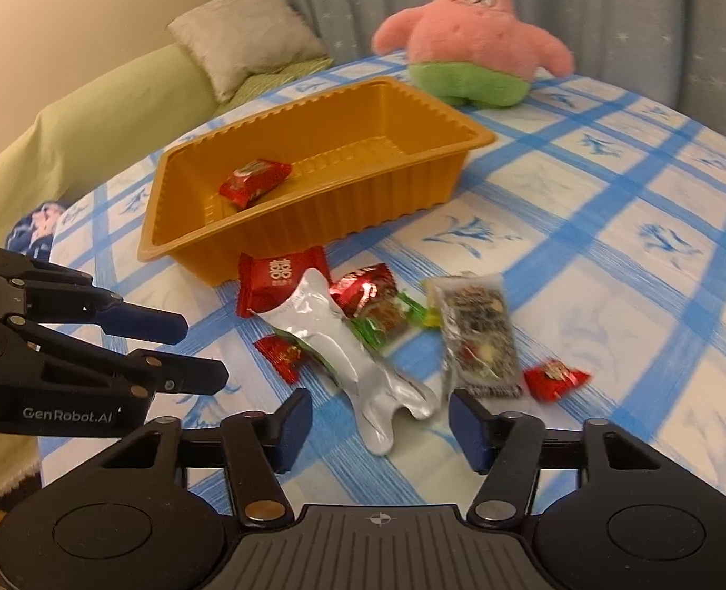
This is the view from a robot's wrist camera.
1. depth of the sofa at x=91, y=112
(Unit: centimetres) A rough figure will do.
99
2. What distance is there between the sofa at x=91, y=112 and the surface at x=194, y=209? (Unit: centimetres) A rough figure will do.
111
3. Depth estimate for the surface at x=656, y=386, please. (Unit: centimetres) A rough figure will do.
18
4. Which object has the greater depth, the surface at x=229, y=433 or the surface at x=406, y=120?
surface at x=406, y=120
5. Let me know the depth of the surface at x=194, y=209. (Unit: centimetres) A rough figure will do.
37
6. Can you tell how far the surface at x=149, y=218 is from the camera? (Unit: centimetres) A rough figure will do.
27
